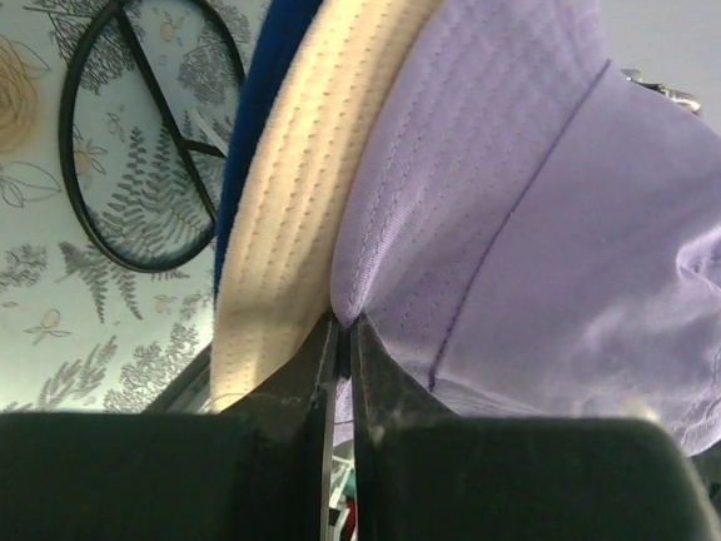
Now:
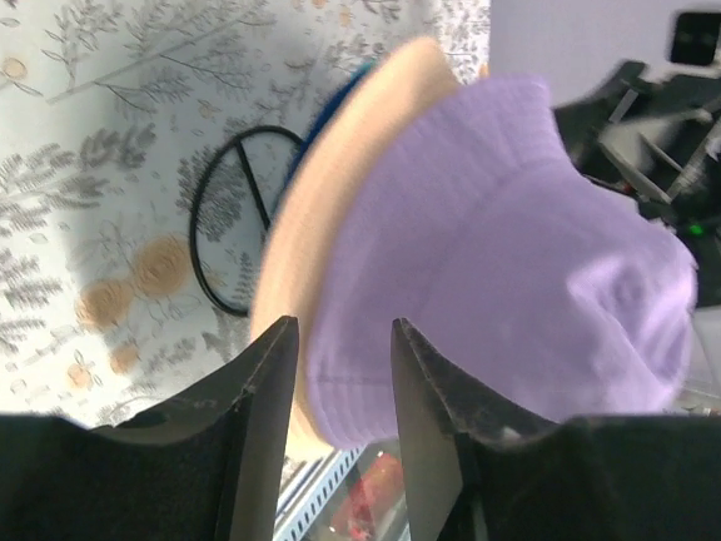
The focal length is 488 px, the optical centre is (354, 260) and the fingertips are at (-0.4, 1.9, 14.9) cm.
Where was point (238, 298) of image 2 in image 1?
[121, 199]
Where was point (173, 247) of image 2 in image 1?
[12, 69]
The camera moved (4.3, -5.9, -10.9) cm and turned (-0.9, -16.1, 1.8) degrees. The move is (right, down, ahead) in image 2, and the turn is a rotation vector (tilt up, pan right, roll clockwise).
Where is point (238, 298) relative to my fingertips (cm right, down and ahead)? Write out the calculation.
Same point in image 1: (121, 199)
Lens distortion: small
Corrected for the turn = (121, 199) rotated by (0.9, 16.1, -1.8) degrees = (271, 201)
Parallax in y = 201 - 298 = -97 px
Pixels from centre = 201 - 260 = -59 px
Depth = (focal length × move down - pixels from centre × move ahead) / parallax = (488 × (-5.9) - (-59) × (-10.9)) / (-97) = (-2879.2 - 643.1) / (-97) = -3522.3 / (-97) = 36.3 cm
Right of the camera = (x - centre x) × depth / focal length = (238 - 354) × 36.3 / 488 = -8.6 cm
Down from the camera = (y - centre y) × depth / focal length = (298 - 260) × 36.3 / 488 = 2.8 cm
From the fingertips = (right, down, depth) - fingertips = (-8.6, 2.8, 36.3) - (-0.4, 1.9, 14.9) = (-8.2, 0.9, 21.4) cm
Is that point where the fingertips would close? no
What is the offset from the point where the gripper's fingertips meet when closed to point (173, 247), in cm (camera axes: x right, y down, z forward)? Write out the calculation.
Same point in image 1: (12, 69)
Lens distortion: small
Corrected for the turn = (12, 69) rotated by (0.9, 16.1, -1.8) degrees = (181, 94)
Parallax in y = 94 - 247 = -153 px
Pixels from centre = 94 - 260 = -166 px
Depth = (focal length × move down - pixels from centre × move ahead) / parallax = (488 × (-5.9) - (-166) × (-10.9)) / (-153) = (-2879.2 - 1809.4) / (-153) = -4688.6 / (-153) = 30.6 cm
Right of the camera = (x - centre x) × depth / focal length = (173 - 354) × 30.6 / 488 = -11.3 cm
Down from the camera = (y - centre y) × depth / focal length = (247 - 260) × 30.6 / 488 = -0.8 cm
From the fingertips = (right, down, depth) - fingertips = (-11.3, -0.8, 30.6) - (-0.4, 1.9, 14.9) = (-10.9, -2.7, 15.7) cm
Is that point where the fingertips would close? no
